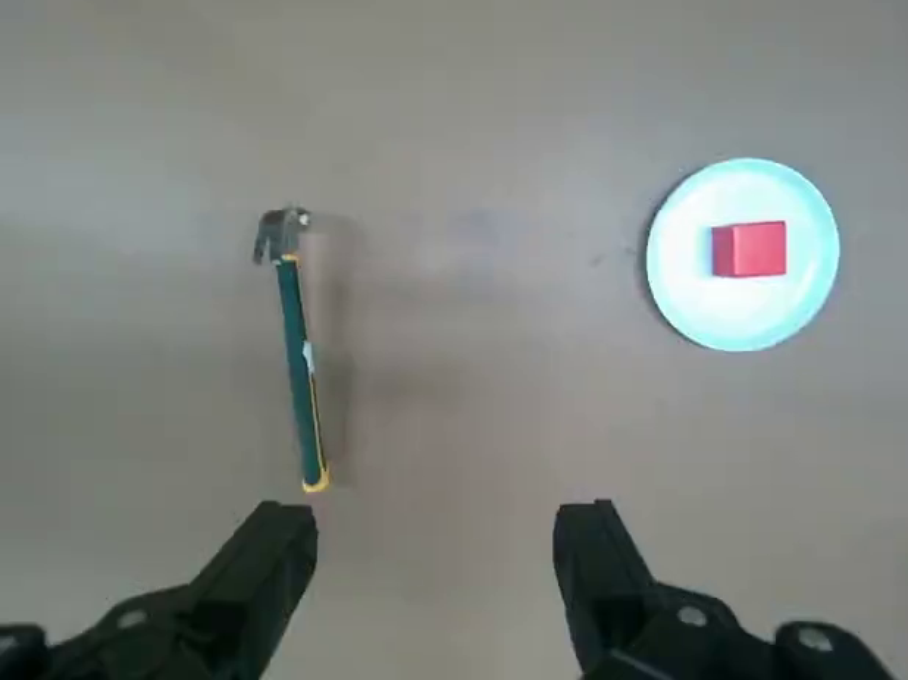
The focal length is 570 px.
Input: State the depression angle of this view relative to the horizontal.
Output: ~81°
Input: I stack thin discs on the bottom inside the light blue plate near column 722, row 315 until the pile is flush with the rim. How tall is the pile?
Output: ~1.2cm
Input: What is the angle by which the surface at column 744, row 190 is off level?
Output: ~4°
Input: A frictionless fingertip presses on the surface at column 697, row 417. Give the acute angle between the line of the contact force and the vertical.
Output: ~0°
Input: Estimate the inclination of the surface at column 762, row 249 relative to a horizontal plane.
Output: ~2°
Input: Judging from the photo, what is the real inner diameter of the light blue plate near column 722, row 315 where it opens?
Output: ~17.3cm
